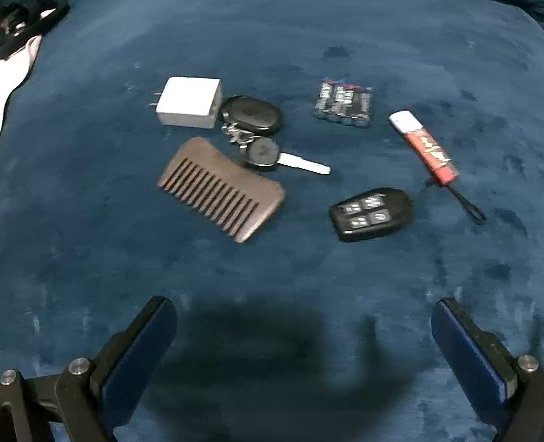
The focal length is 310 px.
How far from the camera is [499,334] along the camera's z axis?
0.178m

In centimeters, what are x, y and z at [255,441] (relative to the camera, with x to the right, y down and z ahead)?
(-1.5, 13.9, 15.9)

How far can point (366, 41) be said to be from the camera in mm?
308

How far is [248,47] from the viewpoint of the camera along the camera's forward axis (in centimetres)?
29.7

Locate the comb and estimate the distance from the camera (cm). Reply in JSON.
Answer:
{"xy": [221, 188], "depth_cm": 22.3}

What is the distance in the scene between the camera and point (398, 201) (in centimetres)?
21.5

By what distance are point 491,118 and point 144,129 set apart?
0.362m

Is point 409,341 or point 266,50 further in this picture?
point 266,50

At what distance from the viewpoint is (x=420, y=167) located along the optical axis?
23.7 centimetres

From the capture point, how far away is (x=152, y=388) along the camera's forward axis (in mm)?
170

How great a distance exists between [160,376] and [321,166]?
0.193 metres

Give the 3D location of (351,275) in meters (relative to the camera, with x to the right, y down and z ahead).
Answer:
(0.053, 0.037, 0.202)

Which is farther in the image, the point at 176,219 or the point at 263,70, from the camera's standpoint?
the point at 263,70

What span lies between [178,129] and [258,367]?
19.7cm

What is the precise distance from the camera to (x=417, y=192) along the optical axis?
8.95 inches

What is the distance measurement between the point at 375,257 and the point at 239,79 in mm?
205

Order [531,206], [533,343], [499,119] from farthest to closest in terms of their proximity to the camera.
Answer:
[499,119] > [531,206] > [533,343]

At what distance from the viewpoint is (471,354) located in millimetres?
71
